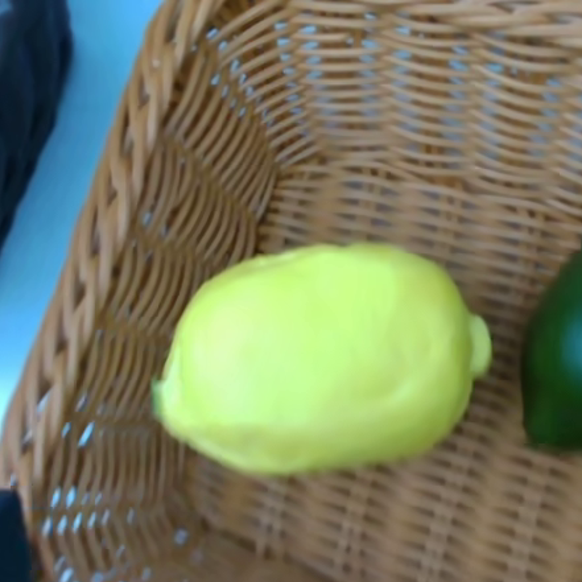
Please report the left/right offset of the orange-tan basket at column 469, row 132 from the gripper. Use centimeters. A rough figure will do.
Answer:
4 centimeters right
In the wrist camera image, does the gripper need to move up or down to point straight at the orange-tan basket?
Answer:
Up
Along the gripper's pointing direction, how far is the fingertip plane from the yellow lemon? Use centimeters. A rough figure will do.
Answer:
Approximately 7 centimeters
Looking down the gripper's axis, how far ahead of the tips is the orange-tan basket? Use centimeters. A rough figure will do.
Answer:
Approximately 14 centimeters
